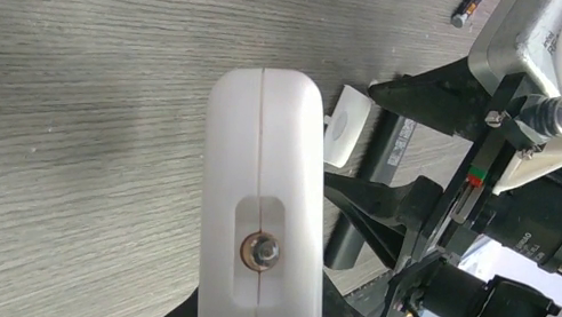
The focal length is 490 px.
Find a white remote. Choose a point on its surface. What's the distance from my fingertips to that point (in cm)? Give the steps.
Where the fingertips would meet: at (263, 268), depth ≈ 14.9 cm
White remote: at (258, 302), depth ≈ 6.6 cm
Forward = object depth - fingertip depth = 6.6 - 14.9 = -8.3 cm
Right of the fingertips ≈ 0.1 cm
Down from the fingertips ≈ -0.6 cm
Distance = sqrt(forward^2 + right^2 + down^2) = sqrt((-8.3)^2 + 0.1^2 + (-0.6)^2) = 8.3 cm
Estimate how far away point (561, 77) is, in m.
0.155
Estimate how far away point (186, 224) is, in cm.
25.1
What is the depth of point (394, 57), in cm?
33.6
